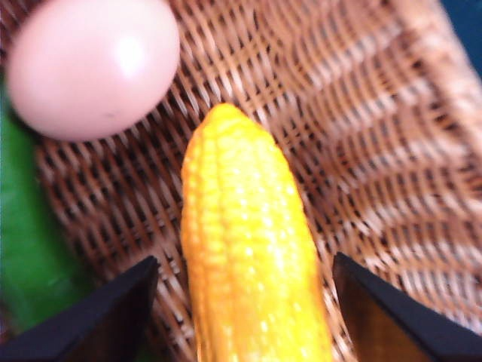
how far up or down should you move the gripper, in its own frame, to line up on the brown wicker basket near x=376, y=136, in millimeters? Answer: up 41 millimeters
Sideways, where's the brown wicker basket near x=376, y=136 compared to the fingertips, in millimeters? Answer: right 49 millimeters
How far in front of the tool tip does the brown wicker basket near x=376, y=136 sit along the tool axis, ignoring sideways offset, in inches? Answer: 1 inch
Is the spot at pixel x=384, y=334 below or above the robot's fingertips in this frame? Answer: below
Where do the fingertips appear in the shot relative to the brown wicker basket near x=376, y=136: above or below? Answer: below
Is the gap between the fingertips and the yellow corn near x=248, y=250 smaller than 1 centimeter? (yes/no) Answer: no
